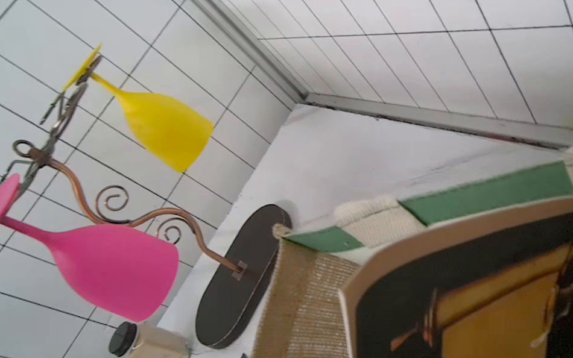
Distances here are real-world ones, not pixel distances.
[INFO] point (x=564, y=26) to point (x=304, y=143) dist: 49.8 cm
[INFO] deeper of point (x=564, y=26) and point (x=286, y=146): point (x=286, y=146)
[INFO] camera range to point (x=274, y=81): 85.9 cm
